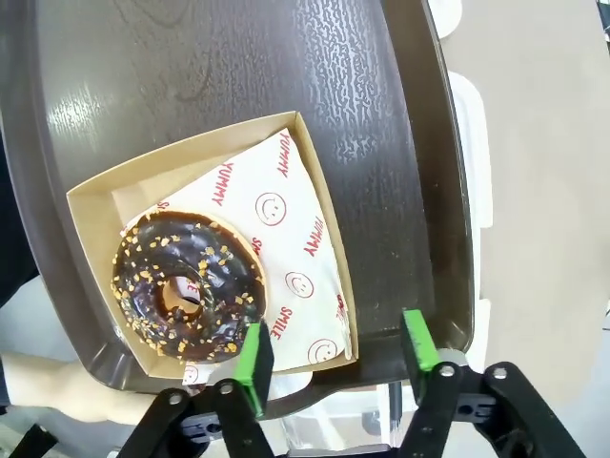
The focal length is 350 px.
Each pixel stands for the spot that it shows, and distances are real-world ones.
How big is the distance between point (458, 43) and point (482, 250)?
255 mm

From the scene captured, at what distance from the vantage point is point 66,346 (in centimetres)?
188.3

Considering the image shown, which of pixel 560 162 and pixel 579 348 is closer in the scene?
pixel 560 162

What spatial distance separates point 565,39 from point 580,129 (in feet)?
0.396

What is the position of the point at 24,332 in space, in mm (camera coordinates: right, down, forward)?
(-2161, 762, 1964)

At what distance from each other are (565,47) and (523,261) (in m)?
0.295

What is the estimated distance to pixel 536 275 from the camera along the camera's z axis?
0.400 m

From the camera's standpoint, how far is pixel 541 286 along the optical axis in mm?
404

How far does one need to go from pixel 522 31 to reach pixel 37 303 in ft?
8.740

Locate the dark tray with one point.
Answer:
(287,56)

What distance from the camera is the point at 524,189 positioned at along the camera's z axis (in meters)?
0.369

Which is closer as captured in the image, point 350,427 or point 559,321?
point 559,321

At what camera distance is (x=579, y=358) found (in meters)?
0.431

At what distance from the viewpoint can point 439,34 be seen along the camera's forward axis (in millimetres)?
308

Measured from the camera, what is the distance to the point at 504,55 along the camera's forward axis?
12.76 inches

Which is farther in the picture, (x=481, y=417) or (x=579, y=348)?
(x=579, y=348)

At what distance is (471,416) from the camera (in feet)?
0.289

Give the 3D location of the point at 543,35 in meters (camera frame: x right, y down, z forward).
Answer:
(0.300, -0.247, 0.305)
